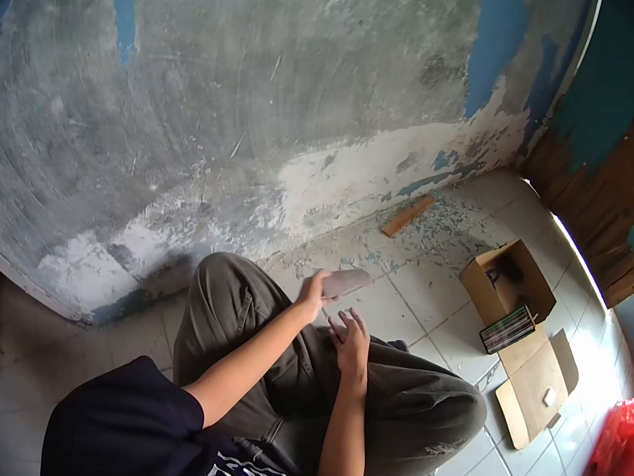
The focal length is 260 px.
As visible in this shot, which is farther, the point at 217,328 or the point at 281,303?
the point at 281,303

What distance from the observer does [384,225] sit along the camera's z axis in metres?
0.808

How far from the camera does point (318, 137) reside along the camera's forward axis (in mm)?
481

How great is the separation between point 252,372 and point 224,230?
31.5cm

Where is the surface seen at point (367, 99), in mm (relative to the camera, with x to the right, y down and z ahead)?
(96, -270, 454)

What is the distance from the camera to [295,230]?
0.696m

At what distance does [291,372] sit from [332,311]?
23.7cm

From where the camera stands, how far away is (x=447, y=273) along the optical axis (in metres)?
0.714

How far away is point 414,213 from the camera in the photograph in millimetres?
849

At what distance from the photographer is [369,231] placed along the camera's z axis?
2.604 ft

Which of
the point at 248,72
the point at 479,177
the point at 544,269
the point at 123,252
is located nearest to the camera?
the point at 248,72

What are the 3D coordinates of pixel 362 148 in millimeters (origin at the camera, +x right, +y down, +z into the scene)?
(103, -202, 565)

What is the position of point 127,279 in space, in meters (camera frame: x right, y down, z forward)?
(-0.450, 0.095, 0.502)

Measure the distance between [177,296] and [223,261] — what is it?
320mm

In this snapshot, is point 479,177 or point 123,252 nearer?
point 123,252

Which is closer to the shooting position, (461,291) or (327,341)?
(327,341)

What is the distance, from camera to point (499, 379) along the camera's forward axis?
520 millimetres

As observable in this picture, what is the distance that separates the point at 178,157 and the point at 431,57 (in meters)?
0.524

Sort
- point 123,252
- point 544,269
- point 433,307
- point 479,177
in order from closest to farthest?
point 123,252, point 433,307, point 544,269, point 479,177

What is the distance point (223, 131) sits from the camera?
0.375m

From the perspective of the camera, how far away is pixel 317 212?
0.676m

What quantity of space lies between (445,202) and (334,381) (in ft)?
2.453

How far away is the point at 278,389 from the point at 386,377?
7.71 inches
